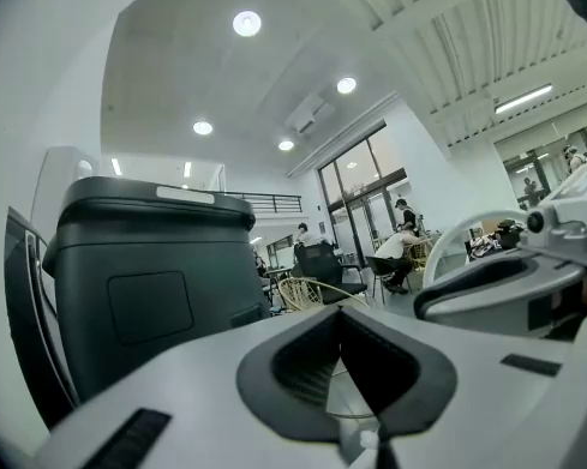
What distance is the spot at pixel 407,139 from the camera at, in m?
3.702 metres

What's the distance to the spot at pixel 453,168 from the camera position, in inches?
118.2 inches

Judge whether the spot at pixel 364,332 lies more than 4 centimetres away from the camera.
yes

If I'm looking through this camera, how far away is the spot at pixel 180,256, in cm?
38.2 centimetres

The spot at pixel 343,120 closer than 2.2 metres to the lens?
no

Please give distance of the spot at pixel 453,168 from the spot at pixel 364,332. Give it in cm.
489.2 centimetres

